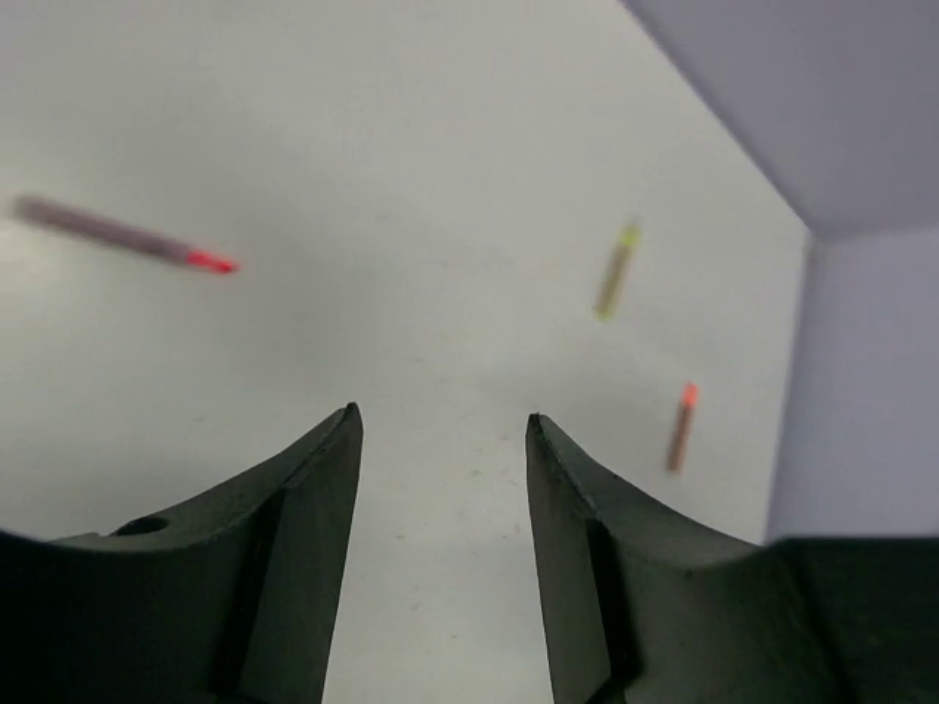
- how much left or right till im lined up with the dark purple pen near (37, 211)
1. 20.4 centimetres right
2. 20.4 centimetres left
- 2.
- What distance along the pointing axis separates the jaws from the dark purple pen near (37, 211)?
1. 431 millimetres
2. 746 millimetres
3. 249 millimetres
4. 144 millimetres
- 4.
